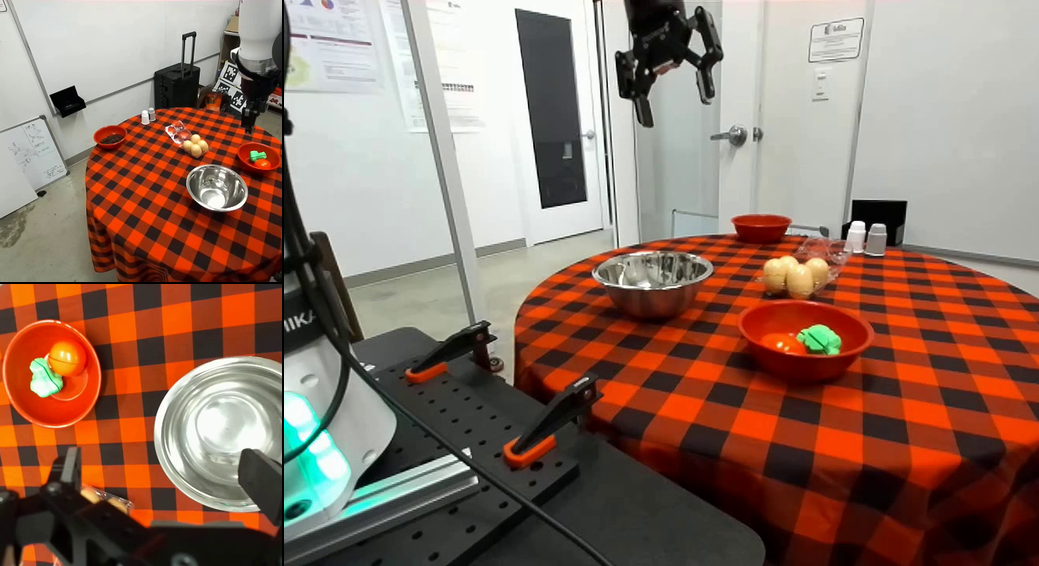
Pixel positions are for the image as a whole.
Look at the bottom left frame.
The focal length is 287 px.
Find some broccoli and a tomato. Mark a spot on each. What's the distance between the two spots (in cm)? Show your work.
Broccoli: at (45, 380), depth: about 44.5 cm
Tomato: at (67, 357), depth: about 43.1 cm
Gap in the image plane: about 4.8 cm
Depth gap = 44.5 - 43.1 = 1.4 cm
Total distance = sqrt(gap in the image plane^2 + depth gap^2) = sqrt(4.8^2 + 1.4^2) = 5.0 cm
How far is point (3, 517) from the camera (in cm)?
9.7
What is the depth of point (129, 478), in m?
0.491
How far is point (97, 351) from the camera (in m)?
0.460
